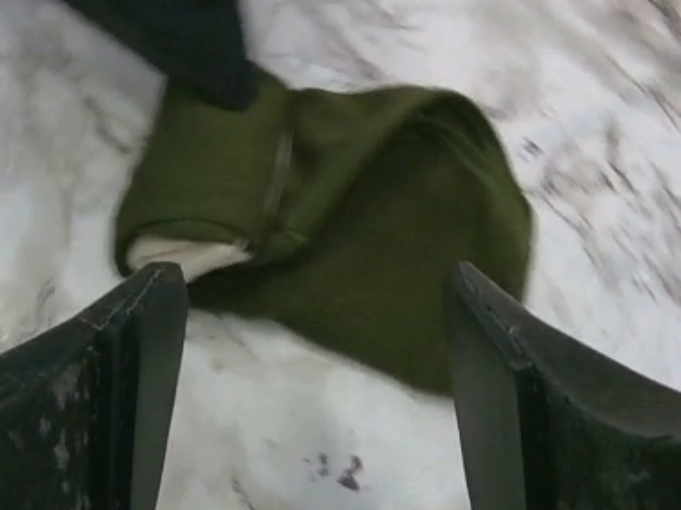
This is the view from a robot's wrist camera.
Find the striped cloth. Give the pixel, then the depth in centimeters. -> There isn't a striped cloth in this view.
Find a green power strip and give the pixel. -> There isn't a green power strip in this view.
